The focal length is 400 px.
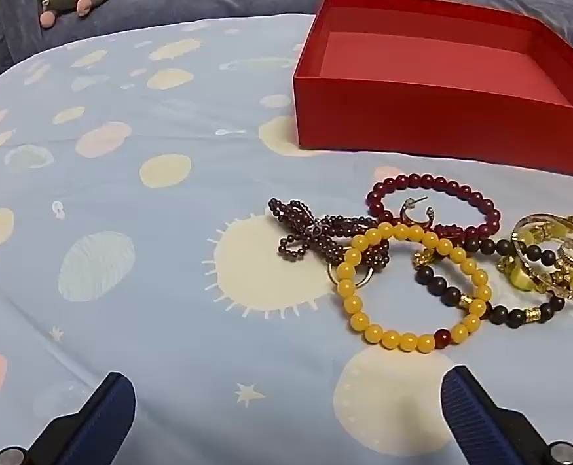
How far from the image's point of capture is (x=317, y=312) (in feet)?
0.548

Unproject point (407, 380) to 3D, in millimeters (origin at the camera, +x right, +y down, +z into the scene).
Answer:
(46, 56, 142)

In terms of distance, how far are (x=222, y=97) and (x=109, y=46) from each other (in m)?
0.285

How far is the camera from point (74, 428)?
0.077 metres

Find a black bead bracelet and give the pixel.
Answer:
[441, 290]

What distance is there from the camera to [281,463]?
0.123 metres

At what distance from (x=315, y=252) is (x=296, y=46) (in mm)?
279

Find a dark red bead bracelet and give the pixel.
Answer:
(480, 205)

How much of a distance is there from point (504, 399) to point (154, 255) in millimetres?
173

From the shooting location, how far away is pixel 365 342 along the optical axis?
155 mm

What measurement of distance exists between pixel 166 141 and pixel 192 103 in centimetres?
5.5

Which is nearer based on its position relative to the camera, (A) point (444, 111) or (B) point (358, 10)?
(A) point (444, 111)

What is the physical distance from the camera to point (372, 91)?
213 mm

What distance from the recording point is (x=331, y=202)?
21.4cm

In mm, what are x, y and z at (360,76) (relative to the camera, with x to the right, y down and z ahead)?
(62, -133, 321)

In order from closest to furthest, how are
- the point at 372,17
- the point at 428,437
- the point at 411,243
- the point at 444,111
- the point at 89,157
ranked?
the point at 428,437
the point at 411,243
the point at 444,111
the point at 89,157
the point at 372,17

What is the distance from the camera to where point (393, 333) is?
15.2cm

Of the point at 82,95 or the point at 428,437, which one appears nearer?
the point at 428,437

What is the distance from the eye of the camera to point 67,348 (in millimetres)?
159

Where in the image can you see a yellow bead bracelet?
[353,301]

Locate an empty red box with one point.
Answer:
[454, 120]
